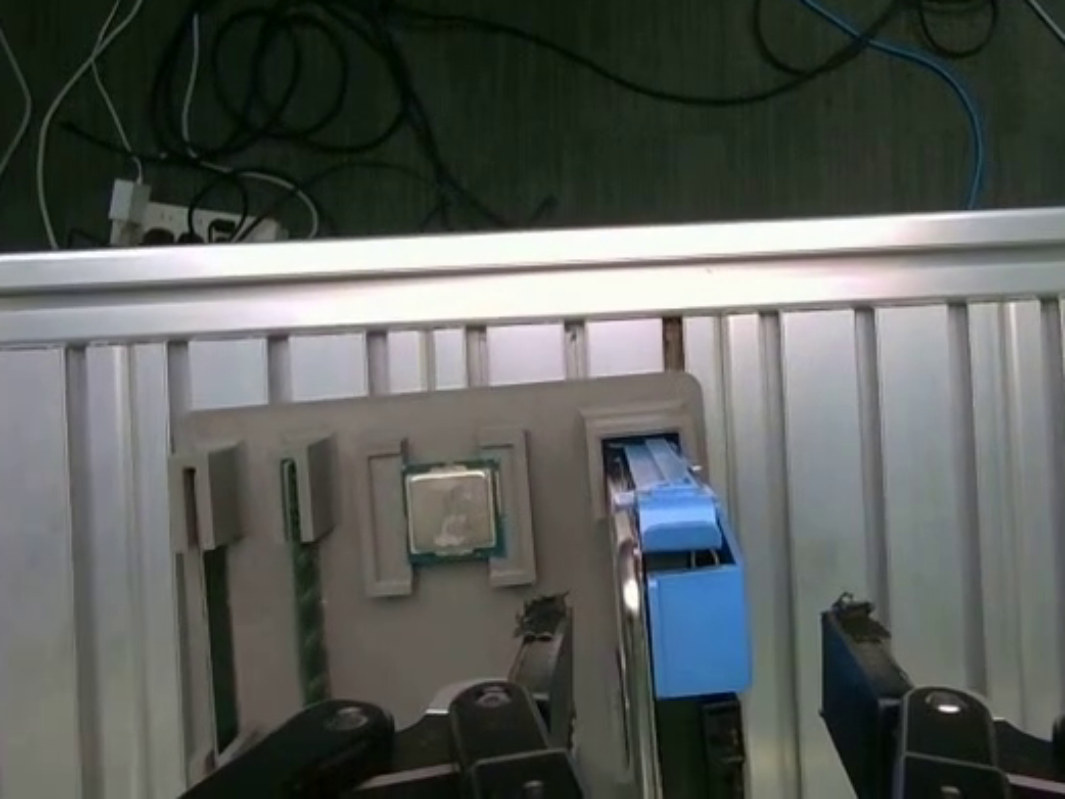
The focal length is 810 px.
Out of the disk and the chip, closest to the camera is the disk.
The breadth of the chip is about 0.035 meters.
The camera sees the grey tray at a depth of 0.312 meters.
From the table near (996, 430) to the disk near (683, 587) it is 0.217 meters.
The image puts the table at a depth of 0.333 meters.
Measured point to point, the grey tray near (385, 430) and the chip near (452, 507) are 0.041 meters apart.
